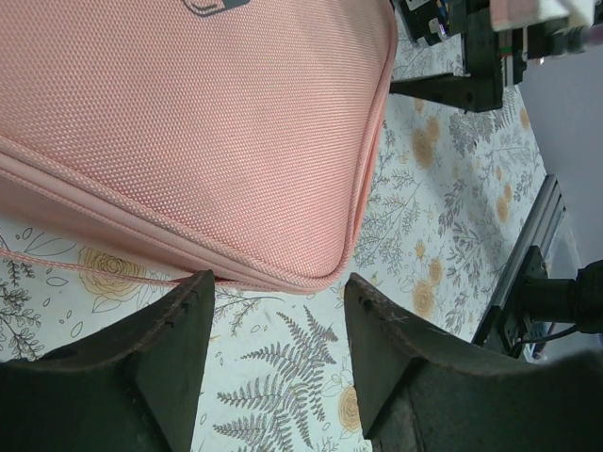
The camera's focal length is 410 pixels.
What's the distance from my viewpoint to the spot at pixel (37,100)? (Unit: centimetres)

11.4 centimetres

Which is nearer in depth, the spot at pixel (430,174) or the spot at pixel (547,228)?

the spot at pixel (430,174)

The spot at pixel (13,234) or the spot at pixel (546,61): which one is nearer the camera?

the spot at pixel (13,234)

What's the camera's distance to the spot at pixel (293,70)? (Unit: centimetres)

19.2 centimetres

The spot at pixel (190,310) is how far from the spot at pixel (430,174)? (Unit: centimetres)

41.8 centimetres

